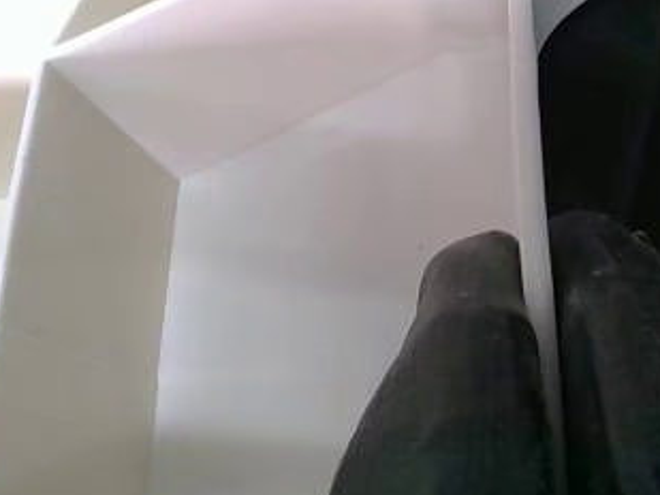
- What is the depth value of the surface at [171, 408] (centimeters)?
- 13.8cm
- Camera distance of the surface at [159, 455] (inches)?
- 5.3in
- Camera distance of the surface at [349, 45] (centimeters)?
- 13.2cm
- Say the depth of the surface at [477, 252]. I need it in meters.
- 0.079m
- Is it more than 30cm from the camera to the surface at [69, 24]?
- no
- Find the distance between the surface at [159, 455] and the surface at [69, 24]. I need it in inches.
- 2.5in
